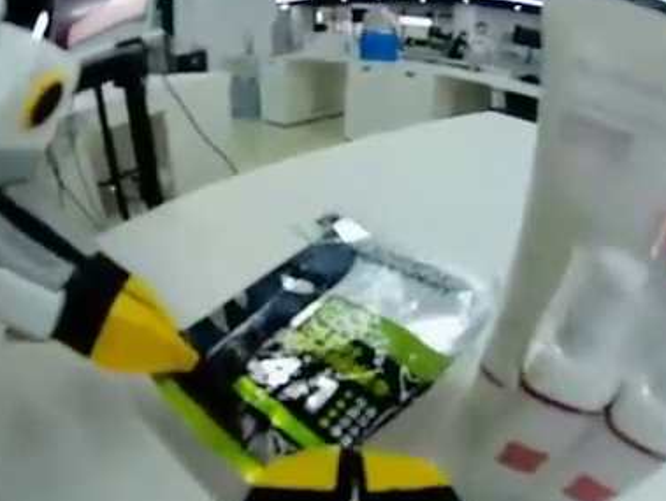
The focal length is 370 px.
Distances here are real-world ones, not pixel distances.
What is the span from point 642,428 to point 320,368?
131mm

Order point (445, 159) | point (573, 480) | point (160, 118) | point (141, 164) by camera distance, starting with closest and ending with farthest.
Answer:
point (573, 480) → point (445, 159) → point (141, 164) → point (160, 118)

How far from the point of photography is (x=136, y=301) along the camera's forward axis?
0.149 meters

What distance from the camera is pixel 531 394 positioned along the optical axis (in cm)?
8.1

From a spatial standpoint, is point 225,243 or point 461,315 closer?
point 461,315

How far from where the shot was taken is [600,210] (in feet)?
0.289

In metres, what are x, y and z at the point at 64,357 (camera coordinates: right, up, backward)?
(-0.183, -0.066, -0.191)

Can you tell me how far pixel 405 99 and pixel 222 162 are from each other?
4.377ft

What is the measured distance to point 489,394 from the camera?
5.55 inches

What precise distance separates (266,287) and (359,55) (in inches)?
115.35

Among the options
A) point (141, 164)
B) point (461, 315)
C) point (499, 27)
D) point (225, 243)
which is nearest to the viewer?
point (461, 315)

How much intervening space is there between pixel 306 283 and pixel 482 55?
219.63 inches

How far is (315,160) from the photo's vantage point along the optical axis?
0.483 m

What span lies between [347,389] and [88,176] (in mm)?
1687

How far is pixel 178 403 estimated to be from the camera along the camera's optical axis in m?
0.151

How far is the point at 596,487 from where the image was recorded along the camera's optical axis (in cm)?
7.2

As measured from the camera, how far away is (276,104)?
3.271 metres

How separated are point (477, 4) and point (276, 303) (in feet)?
19.426

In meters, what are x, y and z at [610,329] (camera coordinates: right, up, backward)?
(0.066, -0.017, -0.068)

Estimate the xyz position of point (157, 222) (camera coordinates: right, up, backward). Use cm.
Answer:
(-17.7, 3.1, -34.1)

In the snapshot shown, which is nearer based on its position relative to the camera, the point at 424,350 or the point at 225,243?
the point at 424,350

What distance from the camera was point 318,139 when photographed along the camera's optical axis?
301.5 centimetres

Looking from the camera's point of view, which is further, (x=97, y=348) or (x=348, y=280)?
(x=348, y=280)
